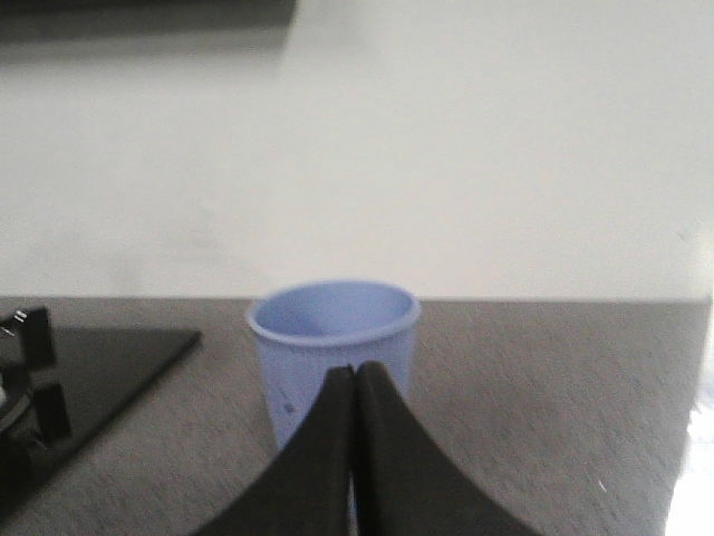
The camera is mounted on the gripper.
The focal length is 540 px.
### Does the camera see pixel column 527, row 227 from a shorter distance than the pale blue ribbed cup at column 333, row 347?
No.

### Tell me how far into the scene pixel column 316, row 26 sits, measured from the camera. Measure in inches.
20.4 inches from the camera.

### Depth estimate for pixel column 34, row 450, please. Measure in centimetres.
Looks like 33.5 centimetres.

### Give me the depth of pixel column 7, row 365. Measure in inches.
16.2 inches, roughly.

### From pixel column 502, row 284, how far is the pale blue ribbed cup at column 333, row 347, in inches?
I'd say 14.2 inches.

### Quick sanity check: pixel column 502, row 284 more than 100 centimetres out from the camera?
No.

